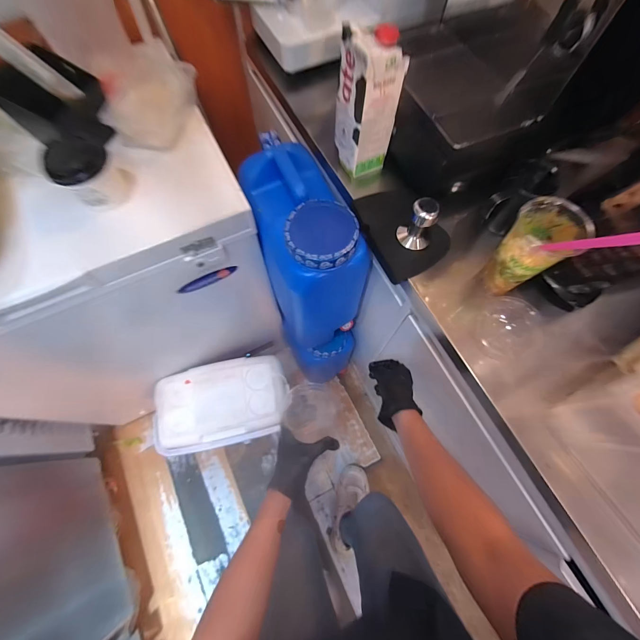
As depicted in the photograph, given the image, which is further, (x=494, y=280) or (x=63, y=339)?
(x=63, y=339)

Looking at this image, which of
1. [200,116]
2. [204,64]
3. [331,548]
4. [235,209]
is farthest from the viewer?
[331,548]

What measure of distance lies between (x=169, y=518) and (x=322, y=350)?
32.43 inches

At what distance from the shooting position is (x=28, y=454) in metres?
0.75

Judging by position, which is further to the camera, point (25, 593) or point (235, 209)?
point (25, 593)

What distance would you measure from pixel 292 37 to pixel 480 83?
38.4cm

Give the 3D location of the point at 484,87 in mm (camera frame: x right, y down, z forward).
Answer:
(288, -406, 531)

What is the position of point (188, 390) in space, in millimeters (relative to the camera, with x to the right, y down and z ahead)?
(-385, 207, 889)

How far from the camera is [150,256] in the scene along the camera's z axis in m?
0.48

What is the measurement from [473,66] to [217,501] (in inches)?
52.45

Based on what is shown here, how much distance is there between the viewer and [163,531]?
3.361ft

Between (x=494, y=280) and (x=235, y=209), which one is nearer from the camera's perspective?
(x=494, y=280)

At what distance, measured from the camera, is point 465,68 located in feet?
1.74

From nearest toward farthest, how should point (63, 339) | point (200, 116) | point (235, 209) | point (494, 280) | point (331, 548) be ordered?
point (494, 280) → point (235, 209) → point (200, 116) → point (63, 339) → point (331, 548)

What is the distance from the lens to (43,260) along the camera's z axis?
1.696 ft

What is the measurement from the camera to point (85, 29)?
514mm

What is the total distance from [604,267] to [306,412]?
1.633 ft

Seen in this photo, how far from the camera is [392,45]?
401 mm

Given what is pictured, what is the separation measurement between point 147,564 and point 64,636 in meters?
0.22

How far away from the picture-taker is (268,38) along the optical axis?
2.121 feet

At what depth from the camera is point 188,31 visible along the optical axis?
671 millimetres

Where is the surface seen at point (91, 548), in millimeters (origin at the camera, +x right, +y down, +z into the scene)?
(-687, 686, 911)

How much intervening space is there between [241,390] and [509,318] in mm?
710
